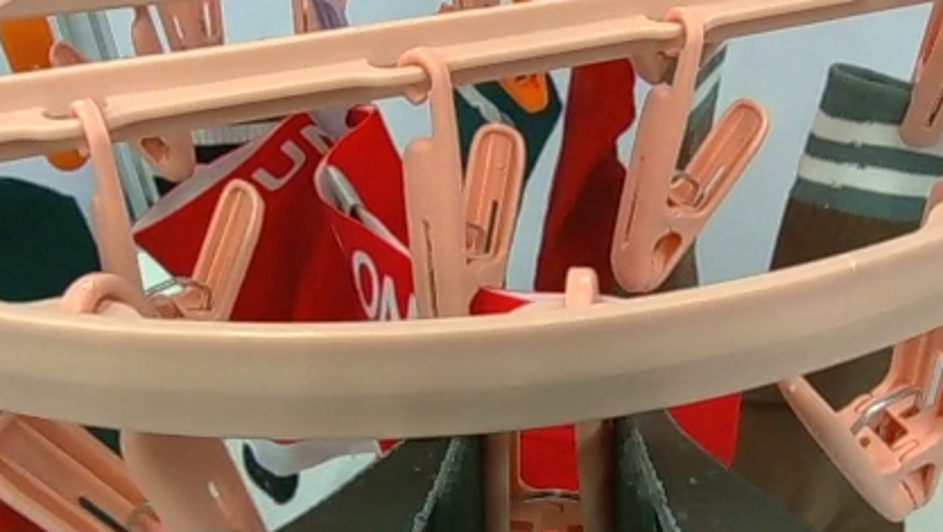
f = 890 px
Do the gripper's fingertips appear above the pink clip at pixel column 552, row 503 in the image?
yes
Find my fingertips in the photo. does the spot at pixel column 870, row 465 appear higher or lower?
lower
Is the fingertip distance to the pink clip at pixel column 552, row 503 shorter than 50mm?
yes
